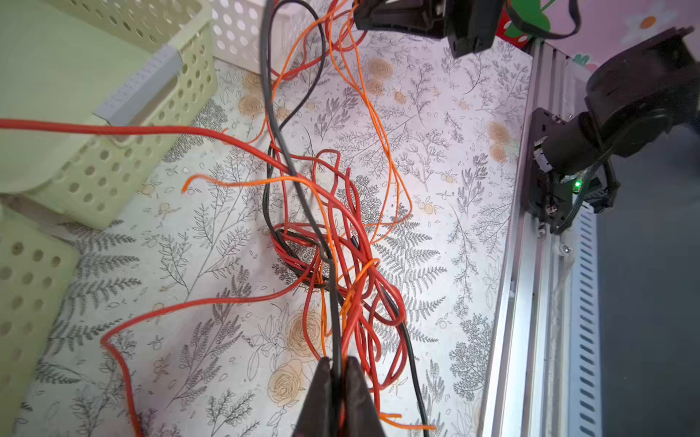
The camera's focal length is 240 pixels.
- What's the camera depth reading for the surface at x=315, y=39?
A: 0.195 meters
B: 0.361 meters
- B
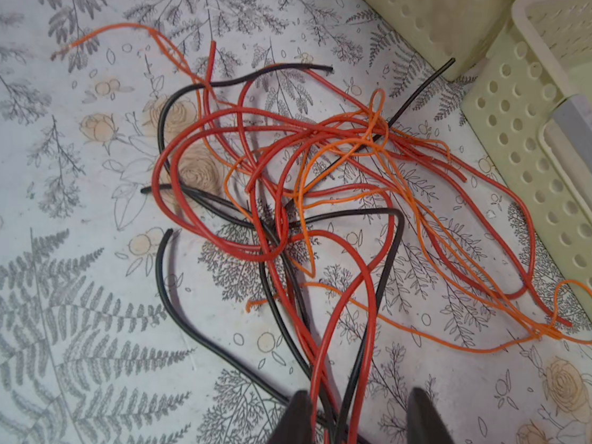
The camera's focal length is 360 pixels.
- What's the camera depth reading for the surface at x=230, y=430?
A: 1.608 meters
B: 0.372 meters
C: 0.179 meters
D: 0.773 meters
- C
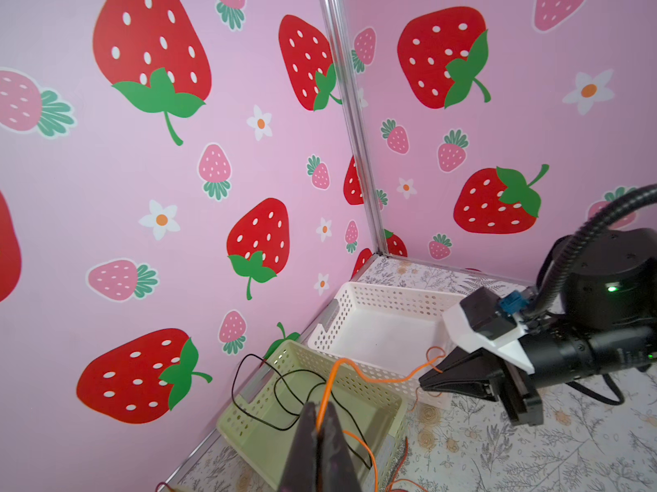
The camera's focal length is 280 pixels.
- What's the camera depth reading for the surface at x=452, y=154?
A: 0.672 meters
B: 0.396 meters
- A
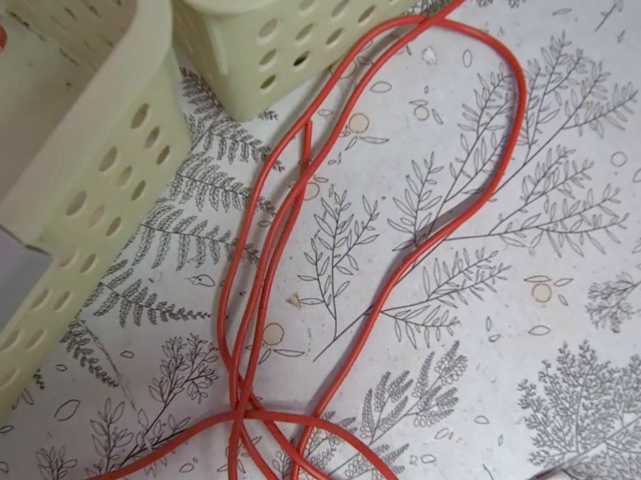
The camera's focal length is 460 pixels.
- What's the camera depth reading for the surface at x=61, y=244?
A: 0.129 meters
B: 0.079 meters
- A
